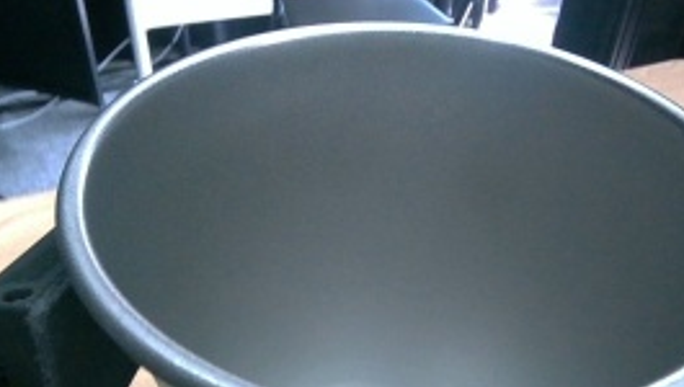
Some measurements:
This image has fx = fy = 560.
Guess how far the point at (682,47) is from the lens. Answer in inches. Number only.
61.3

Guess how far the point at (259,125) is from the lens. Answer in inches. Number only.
4.0

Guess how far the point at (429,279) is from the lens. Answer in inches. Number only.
5.1

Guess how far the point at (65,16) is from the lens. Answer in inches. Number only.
55.1

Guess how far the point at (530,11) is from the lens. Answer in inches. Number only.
100.5

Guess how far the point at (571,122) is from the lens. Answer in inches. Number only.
3.8

